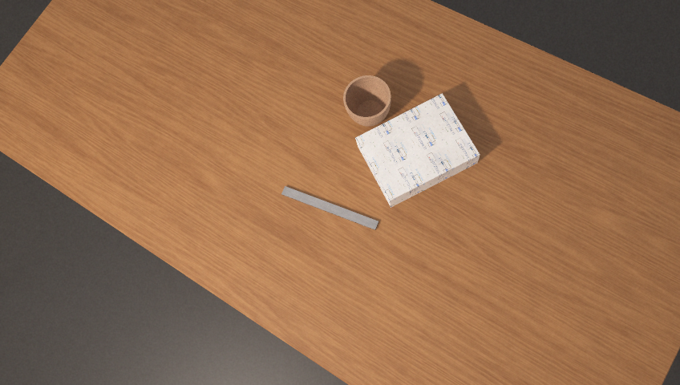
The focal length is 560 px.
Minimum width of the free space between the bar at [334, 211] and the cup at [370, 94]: 16.4 cm
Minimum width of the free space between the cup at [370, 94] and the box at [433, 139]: 1.0 cm
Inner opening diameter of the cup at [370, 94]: 8.2 cm
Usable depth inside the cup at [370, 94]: 7.0 cm
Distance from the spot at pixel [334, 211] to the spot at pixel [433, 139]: 23.2 cm
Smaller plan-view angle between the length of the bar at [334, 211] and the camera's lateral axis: 23 degrees
